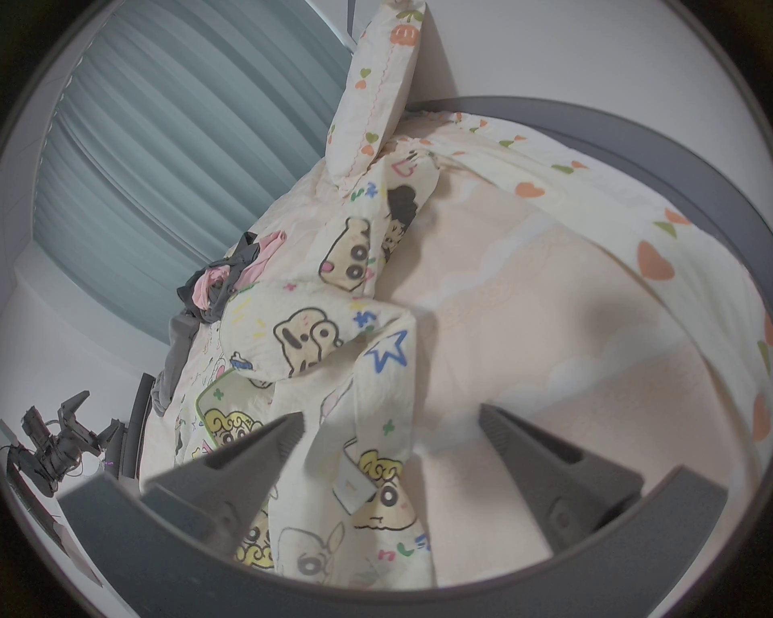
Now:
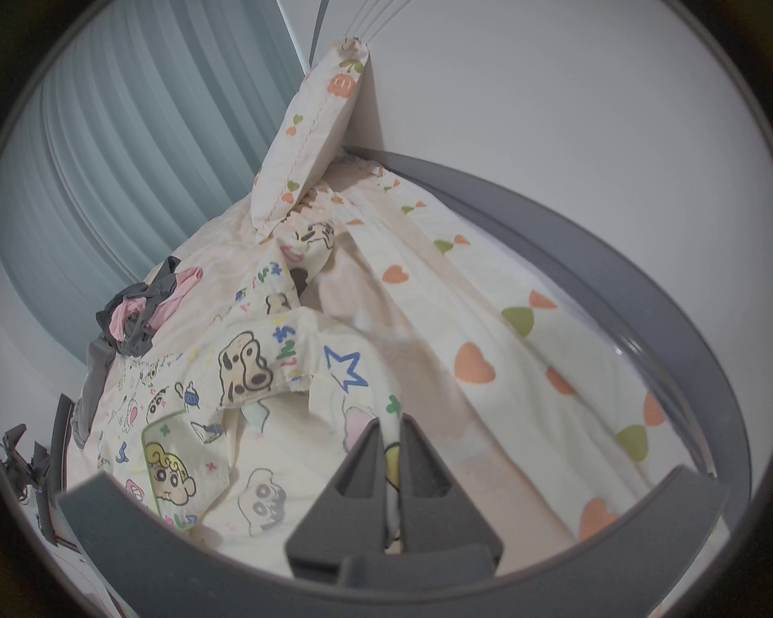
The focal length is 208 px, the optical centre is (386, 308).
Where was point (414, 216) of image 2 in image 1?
[517, 148]
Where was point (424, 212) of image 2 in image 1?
[527, 144]
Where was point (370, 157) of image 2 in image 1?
[440, 108]
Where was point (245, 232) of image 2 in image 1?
[324, 193]
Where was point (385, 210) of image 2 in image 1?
[482, 146]
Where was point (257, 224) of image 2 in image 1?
[337, 181]
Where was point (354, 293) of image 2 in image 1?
[489, 208]
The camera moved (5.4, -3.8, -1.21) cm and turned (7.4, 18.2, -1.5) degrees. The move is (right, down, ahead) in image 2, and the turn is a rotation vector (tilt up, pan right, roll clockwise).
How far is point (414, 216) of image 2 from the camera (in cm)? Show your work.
Same point in image 1: (517, 148)
Lens distortion: too large to triangulate
Depth ≈ 24.9 cm
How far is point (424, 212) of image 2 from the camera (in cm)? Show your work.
Same point in image 1: (527, 144)
Lens distortion: too large to triangulate
Depth ≈ 24.8 cm
